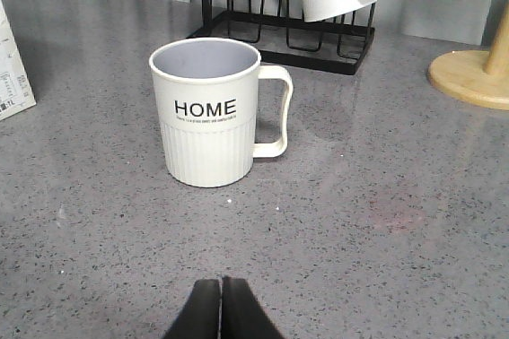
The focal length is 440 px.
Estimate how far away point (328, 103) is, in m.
0.477
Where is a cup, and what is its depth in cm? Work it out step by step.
Location: (220, 152)
Endpoints: (214, 38), (238, 180)
Span in pixels = √((238 - 214)² + (180 - 38)²) = 144 px
Physical span ≈ 11.7 cm
Distance = focal length · physical span / span in pixels = 440 · 11.7 / 144 = 35.8 cm
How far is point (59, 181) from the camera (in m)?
0.381
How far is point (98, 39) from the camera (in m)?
0.641
